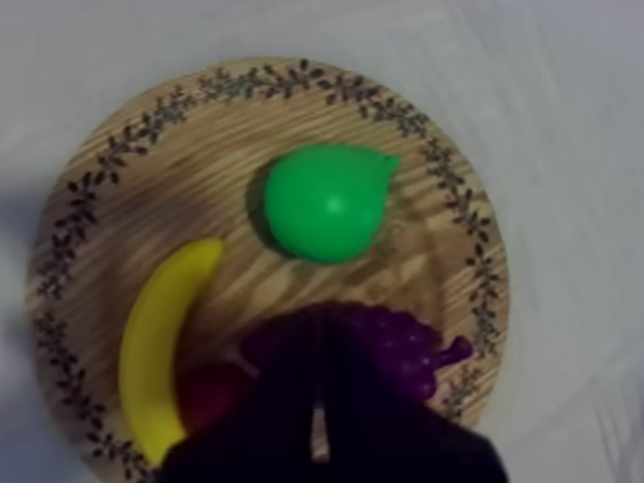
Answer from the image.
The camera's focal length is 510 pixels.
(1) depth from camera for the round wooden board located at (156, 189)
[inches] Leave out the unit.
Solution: 12.4
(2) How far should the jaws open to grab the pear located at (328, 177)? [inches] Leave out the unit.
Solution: 2.8
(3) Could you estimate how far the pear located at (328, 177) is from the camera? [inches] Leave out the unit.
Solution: 11.1
